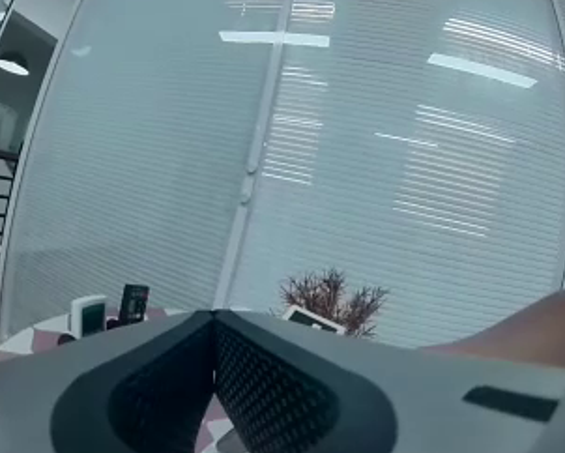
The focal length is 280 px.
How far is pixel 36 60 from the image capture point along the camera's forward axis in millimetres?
1735

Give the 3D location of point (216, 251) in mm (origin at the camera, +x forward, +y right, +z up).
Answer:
(880, -205, -83)

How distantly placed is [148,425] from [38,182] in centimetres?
137.9

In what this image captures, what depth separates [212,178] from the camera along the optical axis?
87.6 cm

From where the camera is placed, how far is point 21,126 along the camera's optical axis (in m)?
1.81

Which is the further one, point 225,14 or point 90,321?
point 225,14

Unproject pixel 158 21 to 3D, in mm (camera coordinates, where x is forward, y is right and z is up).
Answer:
(884, -475, 835)

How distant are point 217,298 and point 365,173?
0.59 meters

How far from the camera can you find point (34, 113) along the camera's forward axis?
95.1 centimetres

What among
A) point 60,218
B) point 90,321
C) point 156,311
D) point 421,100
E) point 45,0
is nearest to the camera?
point 90,321

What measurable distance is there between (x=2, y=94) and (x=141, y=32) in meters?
2.03

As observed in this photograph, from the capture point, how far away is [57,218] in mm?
943

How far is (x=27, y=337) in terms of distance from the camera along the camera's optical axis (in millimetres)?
395

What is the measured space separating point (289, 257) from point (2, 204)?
269.4 centimetres

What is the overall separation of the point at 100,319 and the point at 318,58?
932 mm

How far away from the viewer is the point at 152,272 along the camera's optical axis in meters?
0.90

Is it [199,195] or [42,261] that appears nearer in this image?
[199,195]

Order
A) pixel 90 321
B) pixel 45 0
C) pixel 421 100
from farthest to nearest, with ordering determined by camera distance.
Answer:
pixel 45 0 > pixel 421 100 > pixel 90 321

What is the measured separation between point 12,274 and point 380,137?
1.67 meters

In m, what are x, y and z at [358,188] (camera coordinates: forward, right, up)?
(0.846, 0.226, 0.109)

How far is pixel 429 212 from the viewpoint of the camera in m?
0.83

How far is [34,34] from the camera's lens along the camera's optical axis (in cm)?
155.2

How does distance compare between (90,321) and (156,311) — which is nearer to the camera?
(90,321)
